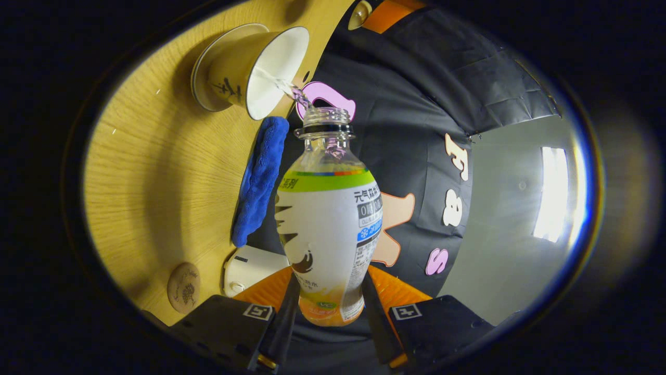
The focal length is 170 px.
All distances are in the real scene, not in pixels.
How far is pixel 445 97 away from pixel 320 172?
58.63 inches

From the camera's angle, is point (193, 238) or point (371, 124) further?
point (371, 124)

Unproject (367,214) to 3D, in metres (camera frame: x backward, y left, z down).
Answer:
(-0.077, -0.016, 0.012)

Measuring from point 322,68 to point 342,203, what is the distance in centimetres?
109.6

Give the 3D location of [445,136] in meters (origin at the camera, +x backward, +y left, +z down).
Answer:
(-0.942, -0.796, -0.451)

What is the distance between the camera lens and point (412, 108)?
87.3cm

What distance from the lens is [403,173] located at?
2.547 feet

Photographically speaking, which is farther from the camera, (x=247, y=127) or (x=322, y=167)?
(x=247, y=127)

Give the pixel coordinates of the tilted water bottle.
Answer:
[329,229]

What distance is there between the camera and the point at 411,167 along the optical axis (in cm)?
79.9

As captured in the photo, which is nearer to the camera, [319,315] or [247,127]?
[319,315]

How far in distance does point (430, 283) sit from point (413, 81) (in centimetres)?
158.6

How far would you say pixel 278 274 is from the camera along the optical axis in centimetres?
11.0

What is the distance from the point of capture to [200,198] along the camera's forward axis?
17.3cm

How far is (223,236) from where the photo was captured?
298mm

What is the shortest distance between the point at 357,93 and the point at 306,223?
986 millimetres

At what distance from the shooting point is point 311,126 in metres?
0.085

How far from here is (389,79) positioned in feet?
2.634
